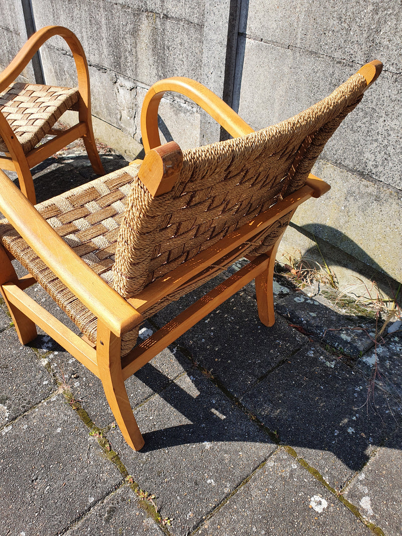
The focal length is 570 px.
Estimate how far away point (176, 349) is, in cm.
207.9
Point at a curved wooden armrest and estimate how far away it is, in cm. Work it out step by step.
Position in the image: (194, 96)
Endpoints: (142, 108), (252, 129)
Apparent size = √((252 - 142)² + (129 - 108)²) = 112 px
Physical size ≈ 36.4 cm
Depth = focal length × physical size / apparent size = 570 × 36.4 / 112 = 185.2 cm
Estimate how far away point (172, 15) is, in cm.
251.9
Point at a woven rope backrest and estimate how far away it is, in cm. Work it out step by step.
Position in the image: (224, 192)
Endpoints: (113, 269), (364, 87)
Apparent size = √((364 - 113)² + (269 - 87)²) = 310 px
Physical size ≈ 73.0 cm
Depth = focal length × physical size / apparent size = 570 × 73.0 / 310 = 134.2 cm
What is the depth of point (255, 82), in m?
2.298
